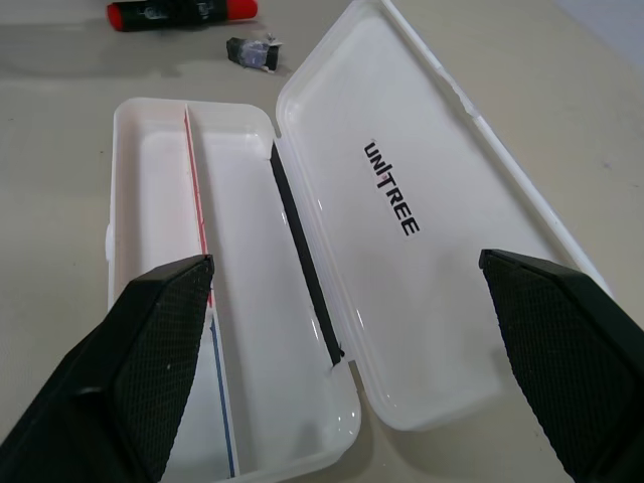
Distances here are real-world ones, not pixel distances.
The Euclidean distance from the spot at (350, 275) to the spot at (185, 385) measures 10 cm.
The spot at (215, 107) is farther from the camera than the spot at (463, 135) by 9 cm.
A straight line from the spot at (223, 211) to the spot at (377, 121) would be 9 cm long.
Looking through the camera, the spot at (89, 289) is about 18 cm away.
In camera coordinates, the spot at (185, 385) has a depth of 8 cm.
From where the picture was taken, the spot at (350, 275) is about 17 cm away.
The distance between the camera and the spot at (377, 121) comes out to 18 cm.
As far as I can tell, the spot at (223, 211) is 22 cm from the camera.
